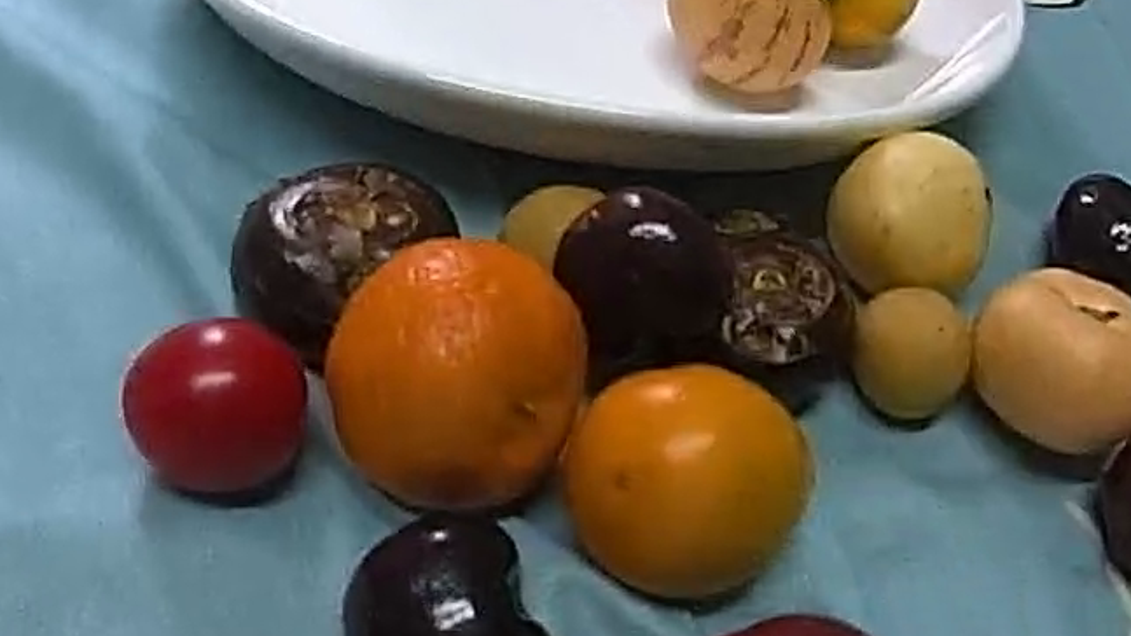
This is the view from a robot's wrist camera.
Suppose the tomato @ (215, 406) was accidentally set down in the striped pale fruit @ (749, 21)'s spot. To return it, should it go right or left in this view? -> left
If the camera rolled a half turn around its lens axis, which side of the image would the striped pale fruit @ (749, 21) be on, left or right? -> left
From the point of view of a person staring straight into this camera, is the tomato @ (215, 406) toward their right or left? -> right
